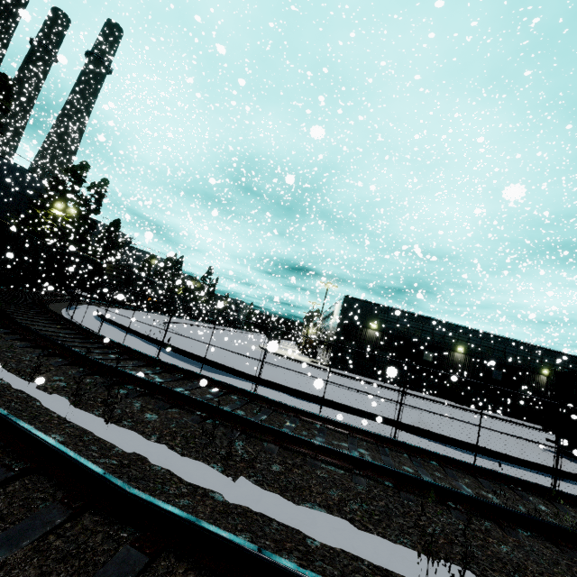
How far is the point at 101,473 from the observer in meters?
2.48

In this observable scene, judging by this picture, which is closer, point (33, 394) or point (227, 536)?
point (227, 536)

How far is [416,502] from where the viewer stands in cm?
412

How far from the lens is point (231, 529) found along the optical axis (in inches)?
104

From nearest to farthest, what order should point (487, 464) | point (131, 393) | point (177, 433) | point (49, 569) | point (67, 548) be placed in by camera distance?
point (49, 569), point (67, 548), point (177, 433), point (131, 393), point (487, 464)

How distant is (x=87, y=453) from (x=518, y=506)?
6.93m

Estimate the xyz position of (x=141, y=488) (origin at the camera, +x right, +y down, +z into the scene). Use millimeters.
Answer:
(-1448, 1974, 2852)

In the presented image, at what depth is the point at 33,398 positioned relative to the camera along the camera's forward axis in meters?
4.41

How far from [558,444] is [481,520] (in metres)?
4.71

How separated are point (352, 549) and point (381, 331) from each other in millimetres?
29828

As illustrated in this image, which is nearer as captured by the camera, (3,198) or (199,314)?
(3,198)

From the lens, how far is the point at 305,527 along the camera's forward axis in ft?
10.1

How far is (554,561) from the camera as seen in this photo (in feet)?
11.8

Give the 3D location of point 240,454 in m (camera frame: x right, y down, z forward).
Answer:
(-0.71, 2.44, 4.23)

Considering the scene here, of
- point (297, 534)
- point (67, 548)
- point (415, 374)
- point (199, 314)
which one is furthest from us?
point (199, 314)

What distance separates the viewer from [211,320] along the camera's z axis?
3130 inches

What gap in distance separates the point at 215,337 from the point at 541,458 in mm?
28393

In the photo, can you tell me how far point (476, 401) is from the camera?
2989 cm

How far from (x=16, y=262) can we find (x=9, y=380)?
2485 cm

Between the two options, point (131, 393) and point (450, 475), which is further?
point (450, 475)

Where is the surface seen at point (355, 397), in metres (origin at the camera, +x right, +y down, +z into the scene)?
(3.06, 4.95, 13.16)

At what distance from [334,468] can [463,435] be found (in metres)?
9.15

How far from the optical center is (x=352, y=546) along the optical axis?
2.99 metres
